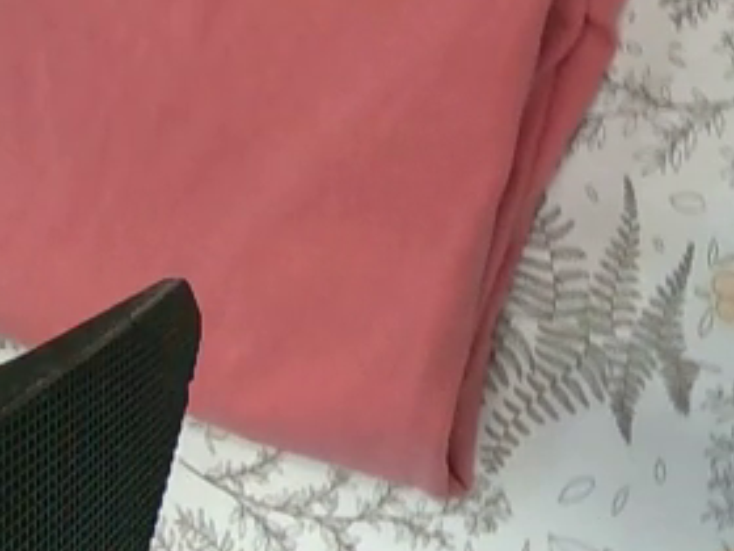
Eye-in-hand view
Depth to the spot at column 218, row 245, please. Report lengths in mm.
321 millimetres
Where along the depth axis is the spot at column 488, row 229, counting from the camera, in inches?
11.3 inches
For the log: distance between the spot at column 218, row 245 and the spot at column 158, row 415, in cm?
18.4 centimetres
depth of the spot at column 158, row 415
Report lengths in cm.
14.0 centimetres
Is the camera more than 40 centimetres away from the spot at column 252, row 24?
No
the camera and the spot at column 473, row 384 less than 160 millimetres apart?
No
